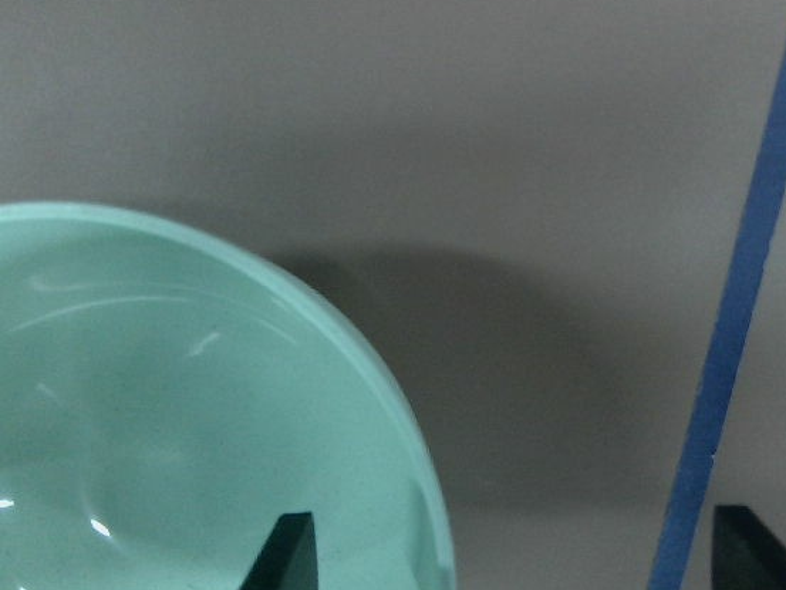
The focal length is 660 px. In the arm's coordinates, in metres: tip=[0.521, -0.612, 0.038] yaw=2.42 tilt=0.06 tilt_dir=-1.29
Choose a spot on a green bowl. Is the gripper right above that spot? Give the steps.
Green bowl: pixel (191, 400)
Going straight down, the gripper lands at: (507, 471)
Error right in the picture ~ -0.090 m
Error up in the picture ~ 0.025 m
Picture right, in the arm's axes = (cos(yaw), sin(yaw)) = (cos(2.42), sin(2.42)) = (-0.751, 0.661)
Picture up, in the arm's axes = (-sin(yaw), cos(yaw)) = (-0.661, -0.751)
Move = error right * picture right + error up * picture up = -0.090 * (-0.751, 0.661) + 0.025 * (-0.661, -0.751) = (0.051, -0.078) m
Target = tip + move = (0.521, -0.612) + (0.051, -0.078) = (0.572, -0.690) m
Length of the move = sqrt(0.051**2 + (-0.078)**2) = 0.093 m
Lined up (within 0.02 m)? 0.093 >= 0.02, so no
